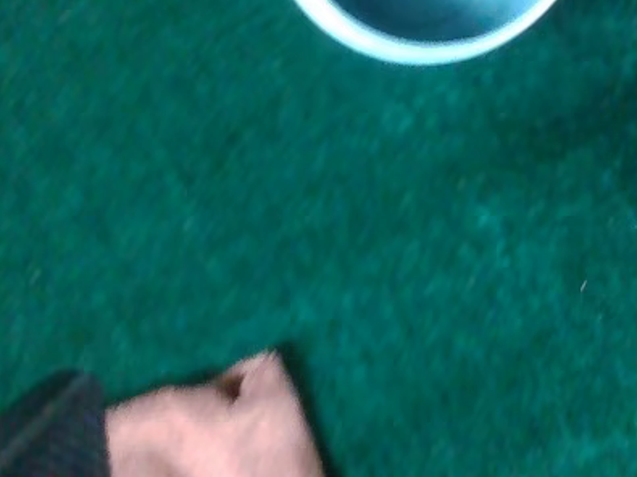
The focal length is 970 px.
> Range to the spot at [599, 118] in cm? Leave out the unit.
32.1
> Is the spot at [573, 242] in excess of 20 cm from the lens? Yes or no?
yes
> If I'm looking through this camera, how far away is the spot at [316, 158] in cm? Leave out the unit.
33.1
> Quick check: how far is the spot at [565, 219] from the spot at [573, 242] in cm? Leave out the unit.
0.8
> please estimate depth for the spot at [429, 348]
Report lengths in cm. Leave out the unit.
33.0
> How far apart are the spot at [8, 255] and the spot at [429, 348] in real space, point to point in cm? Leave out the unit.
14.6
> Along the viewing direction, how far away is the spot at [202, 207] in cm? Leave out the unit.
33.6
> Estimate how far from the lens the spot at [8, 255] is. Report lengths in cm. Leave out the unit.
34.3
